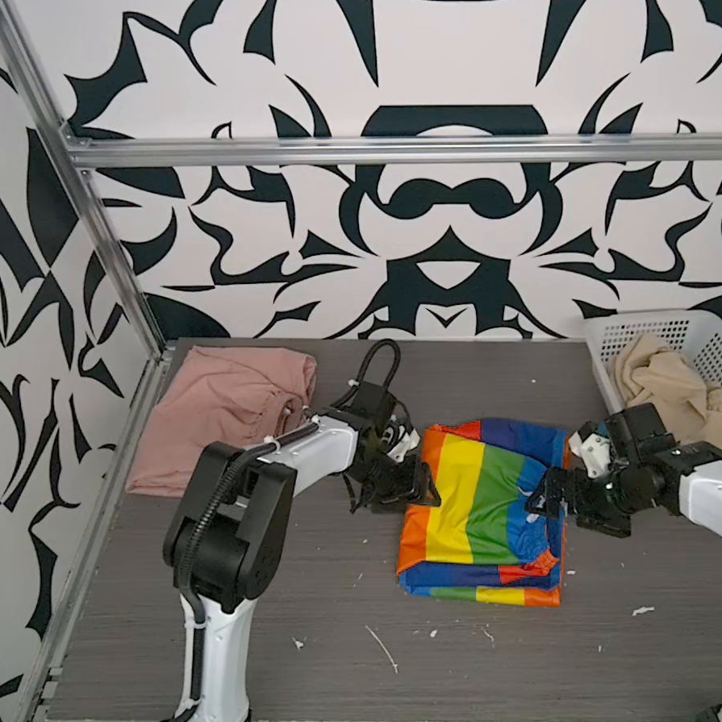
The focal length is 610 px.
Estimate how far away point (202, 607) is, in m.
0.572
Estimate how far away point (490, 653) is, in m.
0.859
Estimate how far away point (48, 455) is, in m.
0.945
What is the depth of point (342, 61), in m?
0.872
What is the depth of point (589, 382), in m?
1.142
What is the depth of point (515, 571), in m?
0.898
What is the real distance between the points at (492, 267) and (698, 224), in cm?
37.2
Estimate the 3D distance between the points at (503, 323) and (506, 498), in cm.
42.6
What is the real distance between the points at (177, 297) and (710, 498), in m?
1.019
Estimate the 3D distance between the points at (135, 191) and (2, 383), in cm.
39.1
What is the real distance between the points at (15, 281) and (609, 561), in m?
0.961
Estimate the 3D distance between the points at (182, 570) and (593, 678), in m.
0.575
